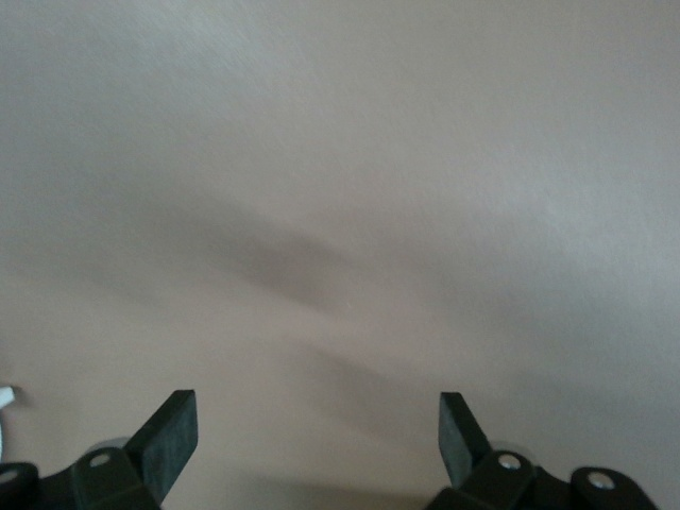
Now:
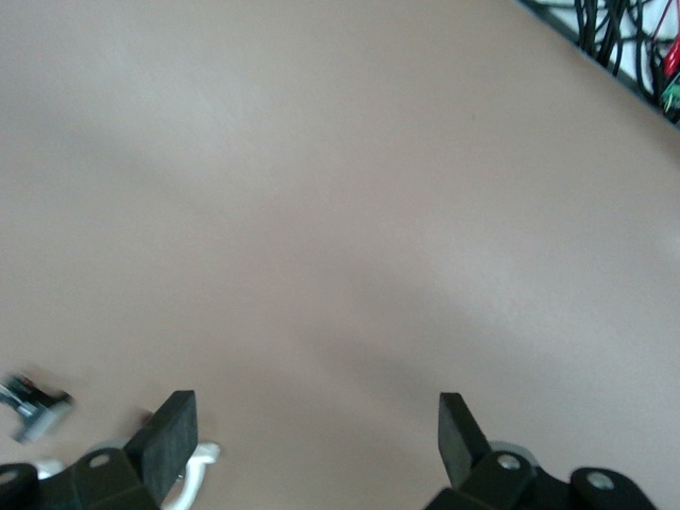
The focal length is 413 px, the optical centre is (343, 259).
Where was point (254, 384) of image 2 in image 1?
[53, 275]
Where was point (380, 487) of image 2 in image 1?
[327, 465]
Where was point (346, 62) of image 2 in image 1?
out of view
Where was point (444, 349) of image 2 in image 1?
[431, 183]
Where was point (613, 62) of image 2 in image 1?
out of view
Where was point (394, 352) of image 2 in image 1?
[321, 195]
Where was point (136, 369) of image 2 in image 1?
out of view
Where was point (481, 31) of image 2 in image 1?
out of view
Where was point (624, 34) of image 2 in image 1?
out of view
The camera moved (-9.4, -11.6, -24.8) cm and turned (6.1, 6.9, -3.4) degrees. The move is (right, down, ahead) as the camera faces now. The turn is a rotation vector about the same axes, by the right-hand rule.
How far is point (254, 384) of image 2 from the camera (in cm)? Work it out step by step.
In image 1: (53, 275)
Lens distortion: small
Corrected for the turn = (53, 275) rotated by (-6.1, -6.9, 3.4) degrees = (-33, 302)
Parallax in x = -33 - 254 = -287 px
Pixels from centre = -33 - 343 = -376 px
Depth = (focal length * move right - pixels from centre * move ahead) / parallax = (413 * (-9.4) - (-376) * (-24.8)) / (-287) = (-3882.2 - 9324.8) / (-287) = -13207 / (-287) = 46.0 cm
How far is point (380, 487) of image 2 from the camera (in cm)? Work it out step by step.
In image 1: (327, 465)
Lens distortion: small
Corrected for the turn = (327, 465) rotated by (-6.1, -6.9, 3.4) degrees = (259, 524)
Parallax in x = 259 - 380 = -121 px
Pixels from centre = 259 - 343 = -84 px
Depth = (focal length * move right - pixels from centre * move ahead) / parallax = (413 * (-9.4) - (-84) * (-24.8)) / (-121) = (-3882.2 - 2083.2) / (-121) = -5965.4 / (-121) = 49.3 cm
